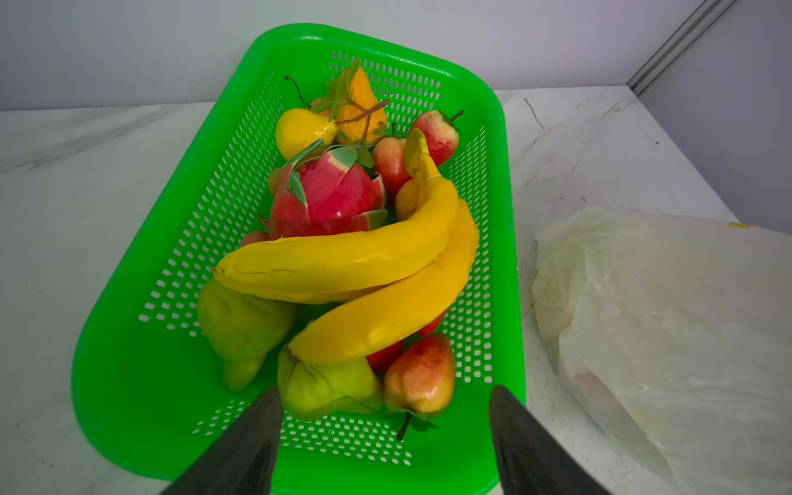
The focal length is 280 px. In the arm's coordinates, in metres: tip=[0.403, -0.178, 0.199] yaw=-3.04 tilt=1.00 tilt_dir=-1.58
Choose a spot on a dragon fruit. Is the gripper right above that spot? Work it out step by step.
Dragon fruit: at (328, 200)
Where the gripper would land: (355, 412)
Offset right in the picture: about -0.032 m
Offset up in the picture: about 0.135 m
Picture right, in the arm's axes = (cos(yaw), sin(yaw)) = (cos(-3.04), sin(-3.04)) = (-0.995, -0.101)
Picture up, in the arm's axes = (-sin(yaw), cos(yaw)) = (0.101, -0.995)
Move = offset right * picture right + offset up * picture up = -0.032 * (-0.995, -0.101) + 0.135 * (0.101, -0.995) = (0.045, -0.131) m
New position = tip + move = (0.403, -0.178) + (0.045, -0.131) = (0.448, -0.309) m
Distance to move = sqrt(0.045^2 + (-0.131)^2) = 0.139 m
Lined up (within 0.02 m)? 0.139 >= 0.02, so no
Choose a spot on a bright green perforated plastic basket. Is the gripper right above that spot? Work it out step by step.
Bright green perforated plastic basket: at (155, 406)
Where the gripper would land: (355, 412)
Offset right in the picture: about -0.119 m
Offset up in the picture: about 0.003 m
Picture right, in the arm's axes = (cos(yaw), sin(yaw)) = (cos(-3.04), sin(-3.04)) = (-0.995, -0.101)
Picture up, in the arm's axes = (-sin(yaw), cos(yaw)) = (0.101, -0.995)
Move = offset right * picture right + offset up * picture up = -0.119 * (-0.995, -0.101) + 0.003 * (0.101, -0.995) = (0.119, 0.009) m
New position = tip + move = (0.403, -0.178) + (0.119, 0.009) = (0.522, -0.169) m
Distance to move = sqrt(0.119^2 + 0.009^2) = 0.119 m
Lined up (within 0.02 m)? 0.119 >= 0.02, so no
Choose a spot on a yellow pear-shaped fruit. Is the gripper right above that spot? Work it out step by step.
Yellow pear-shaped fruit: at (301, 126)
Where the gripper would land: (355, 412)
Offset right in the picture: about -0.070 m
Offset up in the picture: about 0.238 m
Picture right, in the arm's axes = (cos(yaw), sin(yaw)) = (cos(-3.04), sin(-3.04)) = (-0.995, -0.101)
Picture up, in the arm's axes = (-sin(yaw), cos(yaw)) = (0.101, -0.995)
Move = offset right * picture right + offset up * picture up = -0.070 * (-0.995, -0.101) + 0.238 * (0.101, -0.995) = (0.094, -0.230) m
New position = tip + move = (0.403, -0.178) + (0.094, -0.230) = (0.497, -0.408) m
Distance to move = sqrt(0.094^2 + (-0.230)^2) = 0.248 m
Lined up (within 0.02 m)? 0.248 >= 0.02, so no
